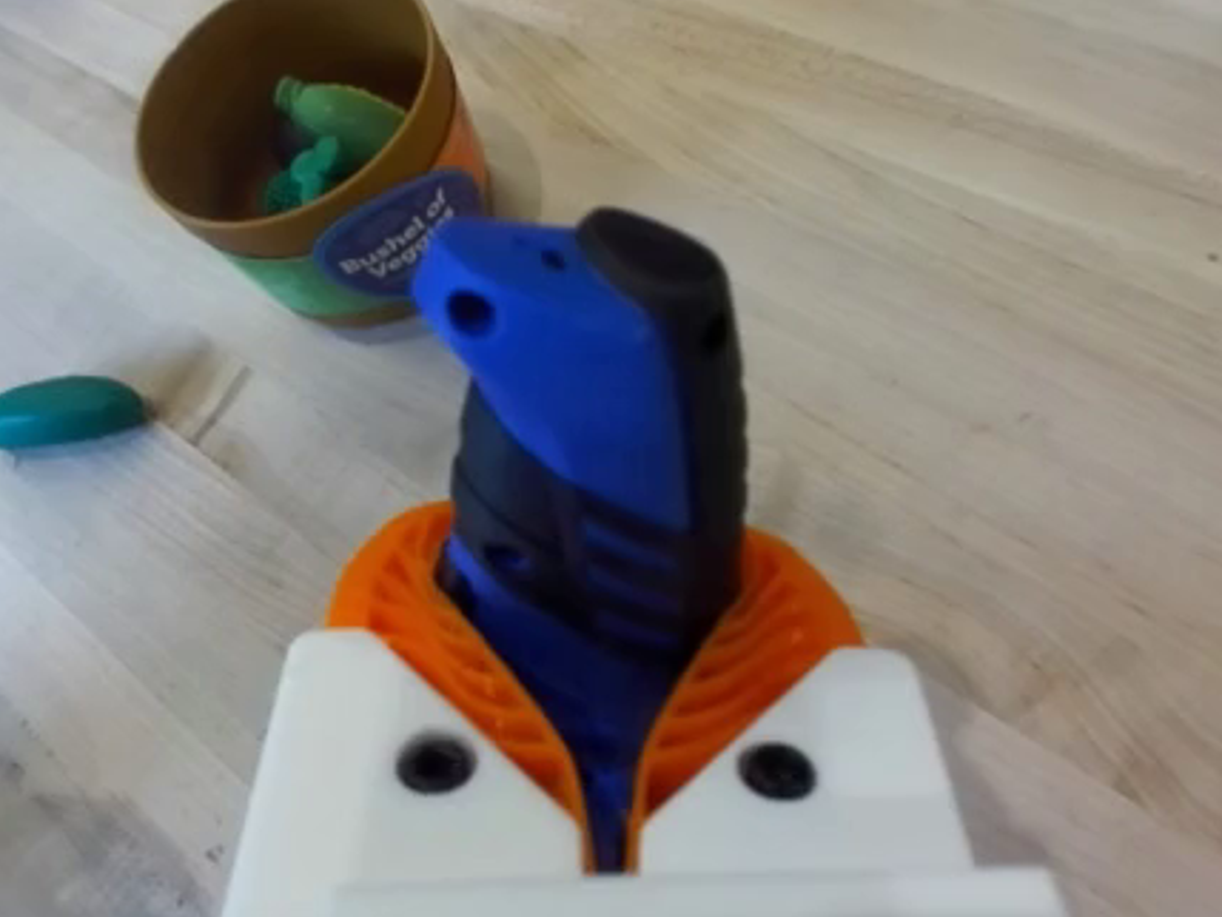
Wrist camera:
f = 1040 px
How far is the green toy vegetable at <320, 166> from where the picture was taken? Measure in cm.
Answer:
roughly 44.6 cm
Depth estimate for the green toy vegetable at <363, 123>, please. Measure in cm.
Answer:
roughly 45.0 cm
